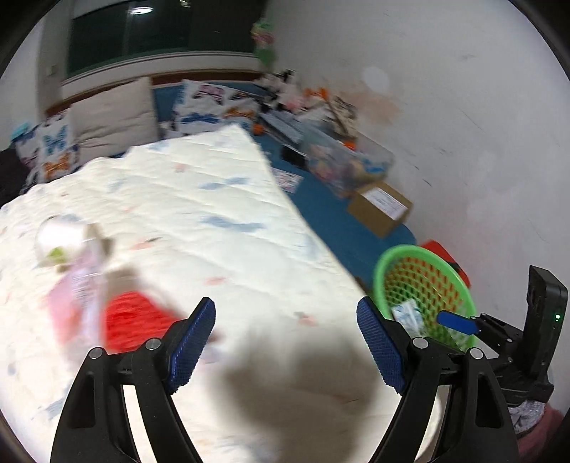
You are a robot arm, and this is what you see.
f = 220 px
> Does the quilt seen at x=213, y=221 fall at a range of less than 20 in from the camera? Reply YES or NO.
YES
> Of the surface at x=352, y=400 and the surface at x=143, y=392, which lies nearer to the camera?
The surface at x=143, y=392 is nearer.
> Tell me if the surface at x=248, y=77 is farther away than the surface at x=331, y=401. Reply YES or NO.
YES
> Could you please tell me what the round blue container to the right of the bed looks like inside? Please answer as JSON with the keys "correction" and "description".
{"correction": "The round container to the right of the bed is green, not blue.", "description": "It is open, and something whitish can be seen inside it."}
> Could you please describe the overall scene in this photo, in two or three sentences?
The photo shows a bed with a pale, patterned cover, with pillows at its far end beneath a window. A few items, including something red and a white roll-like object, lie on the left side of the bed. To the right, between the bed and a plain wall, there are a clear plastic bin of assorted things, a cardboard box and a round green container.
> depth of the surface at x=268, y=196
I'd estimate 14.1 in.
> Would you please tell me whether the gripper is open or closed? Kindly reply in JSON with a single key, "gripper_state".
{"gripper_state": "open"}
